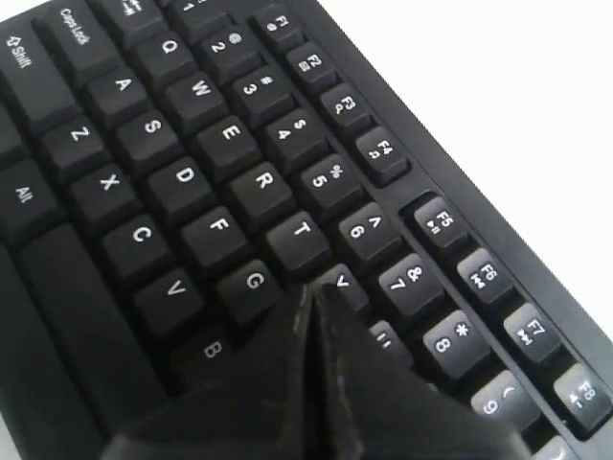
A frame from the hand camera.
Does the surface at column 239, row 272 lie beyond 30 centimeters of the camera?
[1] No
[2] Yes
[1] No
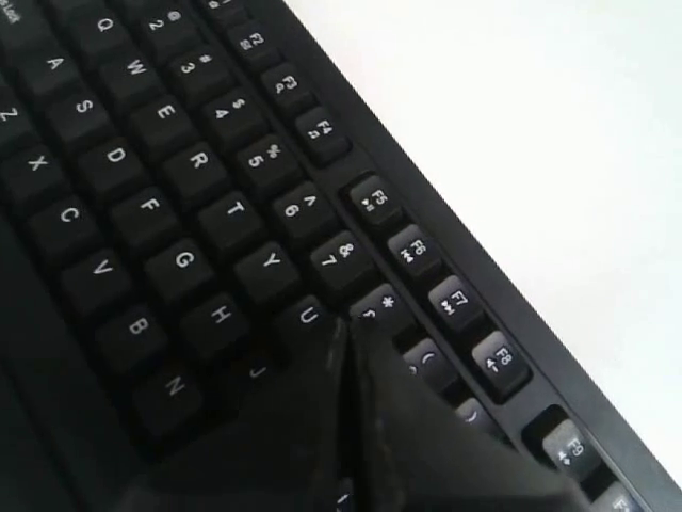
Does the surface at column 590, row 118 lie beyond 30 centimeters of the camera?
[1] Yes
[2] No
[2] No
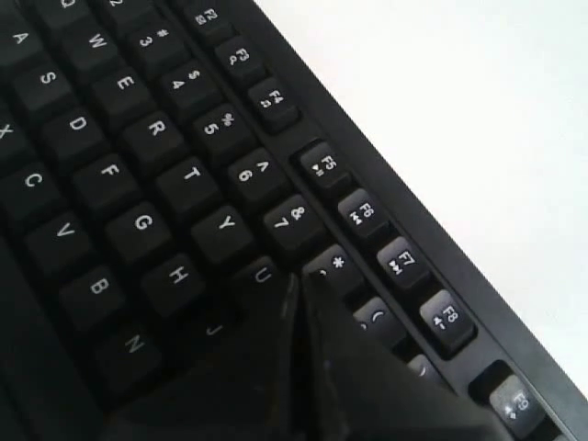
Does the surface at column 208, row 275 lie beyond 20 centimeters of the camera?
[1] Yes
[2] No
[2] No
